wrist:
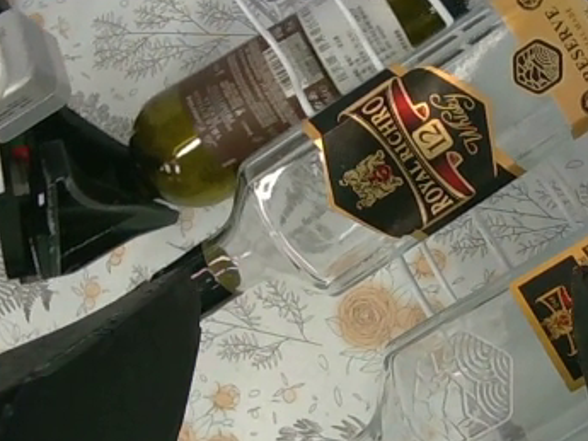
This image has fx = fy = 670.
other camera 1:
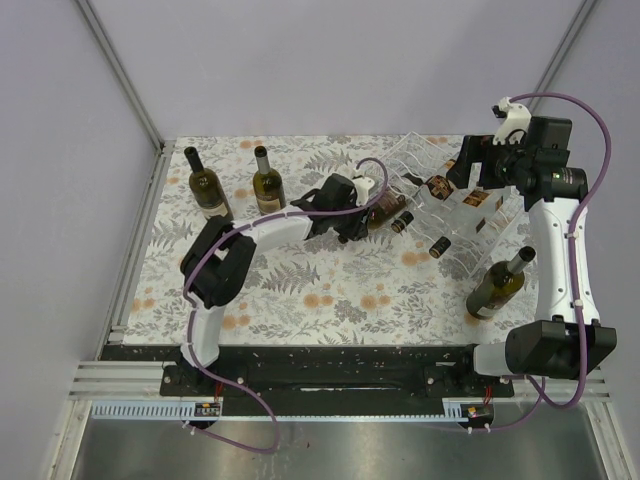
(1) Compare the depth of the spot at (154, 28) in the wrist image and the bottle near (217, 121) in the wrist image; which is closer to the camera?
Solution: the bottle near (217, 121) in the wrist image
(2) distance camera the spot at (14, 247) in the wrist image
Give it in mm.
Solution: about 365 millimeters
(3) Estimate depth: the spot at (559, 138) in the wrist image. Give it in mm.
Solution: about 240 millimeters
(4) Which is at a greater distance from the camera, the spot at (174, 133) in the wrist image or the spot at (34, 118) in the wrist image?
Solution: the spot at (174, 133) in the wrist image
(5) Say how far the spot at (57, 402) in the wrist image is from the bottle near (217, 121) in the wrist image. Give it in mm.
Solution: about 287 millimeters
